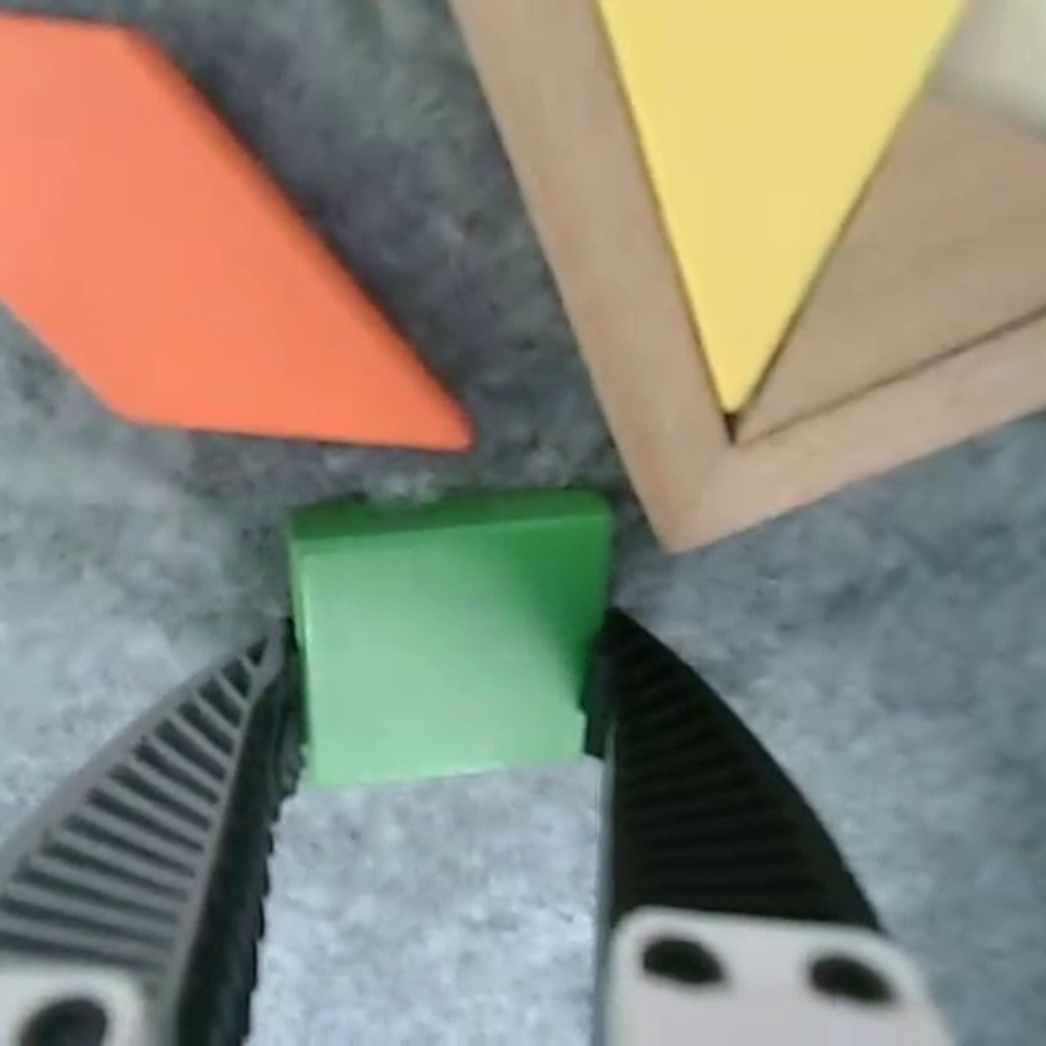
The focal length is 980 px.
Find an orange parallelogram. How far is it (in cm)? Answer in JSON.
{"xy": [120, 242], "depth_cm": 8.8}
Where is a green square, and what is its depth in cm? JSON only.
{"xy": [445, 633], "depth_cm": 10.9}
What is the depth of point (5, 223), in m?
0.087
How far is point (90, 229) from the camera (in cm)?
8.7
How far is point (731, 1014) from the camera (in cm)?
6.8
